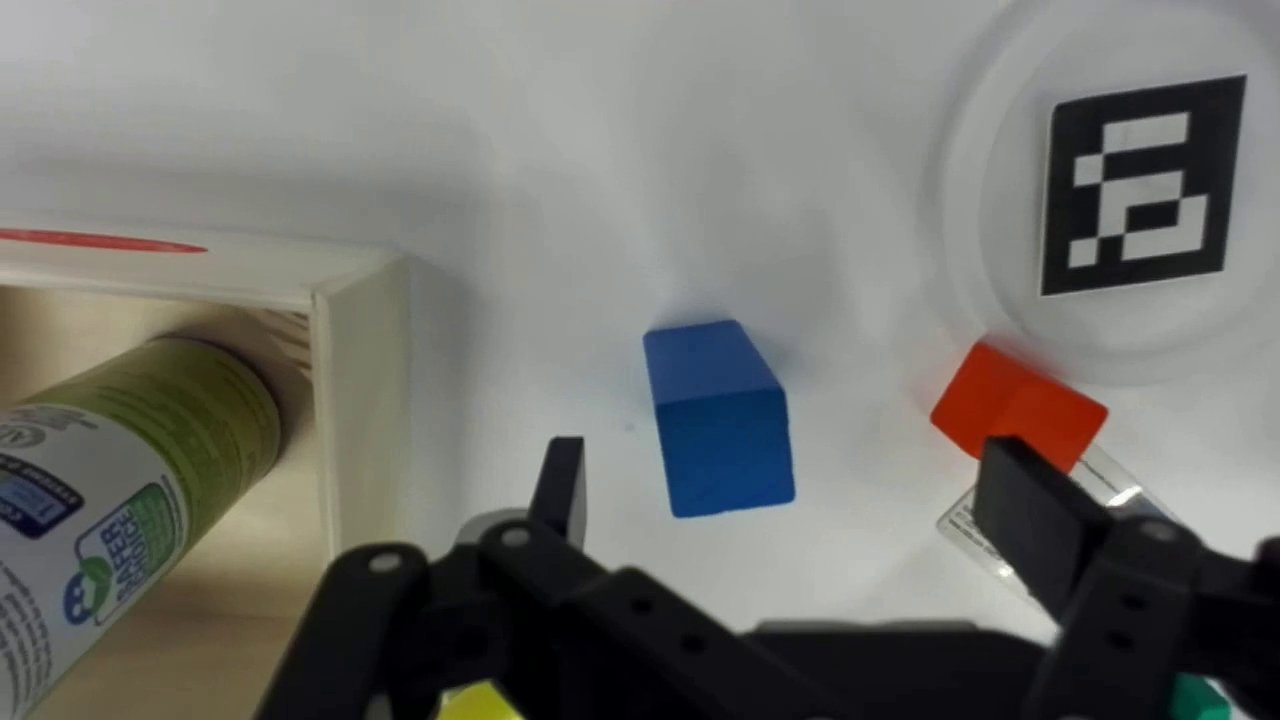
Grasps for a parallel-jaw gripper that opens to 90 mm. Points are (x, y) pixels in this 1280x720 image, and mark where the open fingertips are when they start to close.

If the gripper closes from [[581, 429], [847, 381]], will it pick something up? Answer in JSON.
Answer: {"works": true}

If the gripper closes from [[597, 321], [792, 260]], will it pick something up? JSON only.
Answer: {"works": false, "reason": "slips"}

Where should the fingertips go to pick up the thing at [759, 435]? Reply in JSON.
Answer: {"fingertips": [[618, 422], [809, 387]]}

